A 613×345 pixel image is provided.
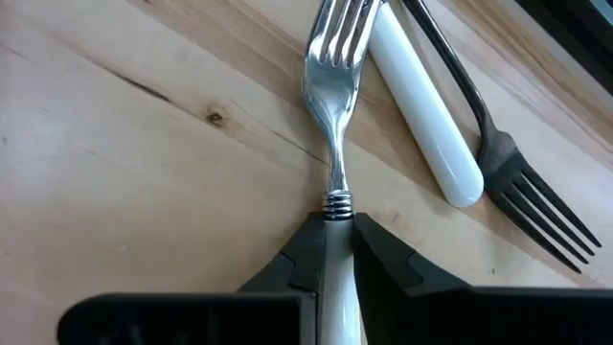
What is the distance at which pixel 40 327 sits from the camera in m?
0.085

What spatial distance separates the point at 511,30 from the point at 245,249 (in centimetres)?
14.2

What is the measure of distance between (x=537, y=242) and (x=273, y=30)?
14.8cm

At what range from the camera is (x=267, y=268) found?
66 millimetres

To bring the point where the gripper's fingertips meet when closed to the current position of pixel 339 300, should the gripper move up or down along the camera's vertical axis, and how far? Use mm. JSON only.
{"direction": "down", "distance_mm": 22}

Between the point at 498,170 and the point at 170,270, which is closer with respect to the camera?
the point at 170,270

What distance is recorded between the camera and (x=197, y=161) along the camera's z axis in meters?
0.096

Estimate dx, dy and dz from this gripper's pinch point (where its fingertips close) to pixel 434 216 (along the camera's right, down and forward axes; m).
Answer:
(0.040, -0.003, 0.014)

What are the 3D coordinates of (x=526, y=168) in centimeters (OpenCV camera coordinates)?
(9.6, -0.3, 13.6)

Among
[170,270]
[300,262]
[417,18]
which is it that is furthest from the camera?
[417,18]

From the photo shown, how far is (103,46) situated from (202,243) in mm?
64

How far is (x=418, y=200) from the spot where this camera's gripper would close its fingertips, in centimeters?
3.6

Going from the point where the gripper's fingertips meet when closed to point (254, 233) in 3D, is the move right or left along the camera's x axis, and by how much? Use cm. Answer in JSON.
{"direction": "left", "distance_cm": 2.8}

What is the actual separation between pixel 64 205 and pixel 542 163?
18.6 centimetres

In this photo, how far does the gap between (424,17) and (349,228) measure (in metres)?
0.084

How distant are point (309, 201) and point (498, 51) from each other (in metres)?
0.104

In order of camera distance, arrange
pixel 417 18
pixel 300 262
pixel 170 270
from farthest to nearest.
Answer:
pixel 417 18 > pixel 170 270 > pixel 300 262

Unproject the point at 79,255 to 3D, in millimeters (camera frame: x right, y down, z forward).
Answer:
(-65, 23, 87)

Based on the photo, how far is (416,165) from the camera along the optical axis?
12.1 centimetres

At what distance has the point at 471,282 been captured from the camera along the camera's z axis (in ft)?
0.432

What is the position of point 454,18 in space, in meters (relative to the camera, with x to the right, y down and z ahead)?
(0.058, -0.062, 0.123)

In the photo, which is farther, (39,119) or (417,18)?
(417,18)

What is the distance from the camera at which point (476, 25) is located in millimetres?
126

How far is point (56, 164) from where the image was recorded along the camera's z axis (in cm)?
8.5

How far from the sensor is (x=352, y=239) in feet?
0.314

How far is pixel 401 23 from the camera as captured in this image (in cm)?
11.6
